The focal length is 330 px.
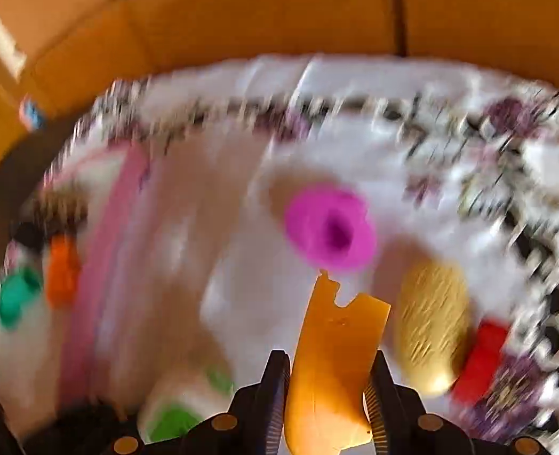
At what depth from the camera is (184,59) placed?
1.526ft

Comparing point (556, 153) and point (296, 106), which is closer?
point (556, 153)

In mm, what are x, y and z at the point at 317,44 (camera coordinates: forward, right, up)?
(384, 41, 243)

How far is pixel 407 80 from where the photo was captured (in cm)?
28.8

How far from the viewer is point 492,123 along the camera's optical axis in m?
0.23

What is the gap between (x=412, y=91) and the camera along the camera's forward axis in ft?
0.91

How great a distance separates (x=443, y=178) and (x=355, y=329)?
0.17 meters

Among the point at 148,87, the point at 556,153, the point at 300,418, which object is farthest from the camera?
the point at 148,87

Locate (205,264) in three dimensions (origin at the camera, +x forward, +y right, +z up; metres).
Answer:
(0.237, -0.055, -0.026)

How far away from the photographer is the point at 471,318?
164 mm

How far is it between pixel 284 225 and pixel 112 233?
154mm

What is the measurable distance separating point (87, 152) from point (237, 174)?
29.0 centimetres

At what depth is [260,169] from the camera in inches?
10.67

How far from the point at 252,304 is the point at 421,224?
12.5 cm

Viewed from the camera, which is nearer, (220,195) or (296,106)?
(220,195)

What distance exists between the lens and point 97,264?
244 millimetres

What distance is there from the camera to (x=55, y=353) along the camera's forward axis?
239 mm

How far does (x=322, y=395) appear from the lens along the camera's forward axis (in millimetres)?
92

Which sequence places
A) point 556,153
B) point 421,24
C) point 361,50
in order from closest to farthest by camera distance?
point 556,153 → point 421,24 → point 361,50

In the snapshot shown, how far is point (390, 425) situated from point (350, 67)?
13.62 inches

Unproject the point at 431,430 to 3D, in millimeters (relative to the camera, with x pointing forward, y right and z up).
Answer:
(62, 36, -48)

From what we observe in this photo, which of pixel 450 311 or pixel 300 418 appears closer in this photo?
pixel 300 418
